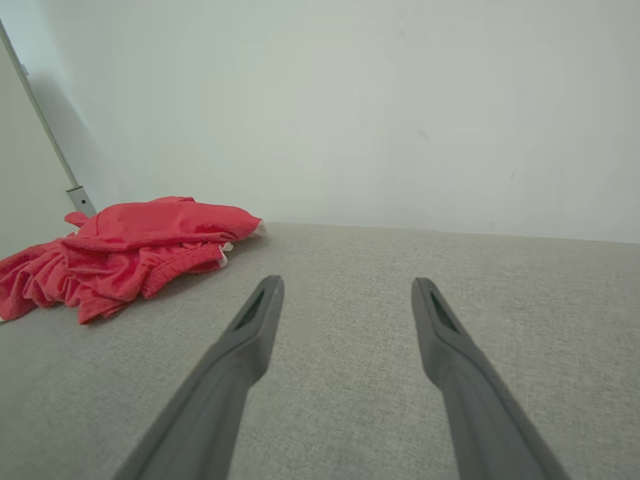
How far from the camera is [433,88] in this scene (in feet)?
1.737

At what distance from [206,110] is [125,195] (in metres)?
0.512

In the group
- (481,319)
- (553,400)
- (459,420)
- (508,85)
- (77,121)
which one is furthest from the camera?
(77,121)

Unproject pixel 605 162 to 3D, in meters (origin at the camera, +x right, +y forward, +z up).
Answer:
(0.438, 0.456, 0.120)

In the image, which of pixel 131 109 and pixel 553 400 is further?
pixel 131 109

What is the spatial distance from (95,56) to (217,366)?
1.109 m

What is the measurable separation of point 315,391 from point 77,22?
1.100 meters

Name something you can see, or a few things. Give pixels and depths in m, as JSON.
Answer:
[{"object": "garment", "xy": [120, 260], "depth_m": 0.335}]

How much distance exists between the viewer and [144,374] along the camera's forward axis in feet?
0.828

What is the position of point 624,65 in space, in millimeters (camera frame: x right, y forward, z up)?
(412, 393, 238)

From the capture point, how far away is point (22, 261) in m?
0.400

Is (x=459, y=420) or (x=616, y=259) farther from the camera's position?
(x=616, y=259)

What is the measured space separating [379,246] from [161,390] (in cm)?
23.4

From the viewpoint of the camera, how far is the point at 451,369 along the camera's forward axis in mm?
72

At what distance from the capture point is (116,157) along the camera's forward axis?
3.443 ft

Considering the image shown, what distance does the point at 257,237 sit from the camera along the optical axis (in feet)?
1.412

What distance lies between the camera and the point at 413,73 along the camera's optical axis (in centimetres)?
53.4

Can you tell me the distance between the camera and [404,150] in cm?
60.6
